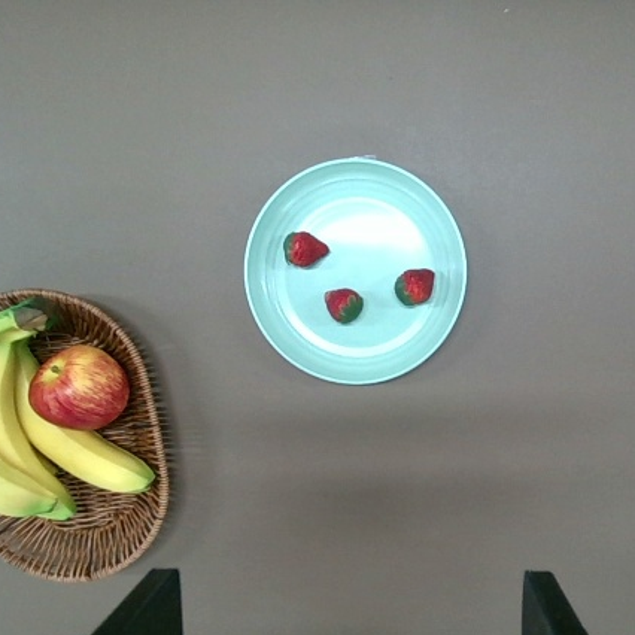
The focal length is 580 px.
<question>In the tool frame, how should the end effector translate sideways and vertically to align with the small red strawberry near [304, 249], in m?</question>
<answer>left: 0.066, then up: 0.132</answer>
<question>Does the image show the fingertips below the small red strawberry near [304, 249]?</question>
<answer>yes</answer>
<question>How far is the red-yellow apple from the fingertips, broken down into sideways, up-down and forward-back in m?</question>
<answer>left: 0.255, then up: 0.013, then forward: 0.326</answer>
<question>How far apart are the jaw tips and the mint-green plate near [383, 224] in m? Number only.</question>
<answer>0.407</answer>
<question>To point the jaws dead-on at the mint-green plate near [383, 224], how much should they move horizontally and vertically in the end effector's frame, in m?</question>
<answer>right: 0.003, then up: 0.157</answer>
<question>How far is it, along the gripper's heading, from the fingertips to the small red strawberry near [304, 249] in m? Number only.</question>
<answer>0.358</answer>
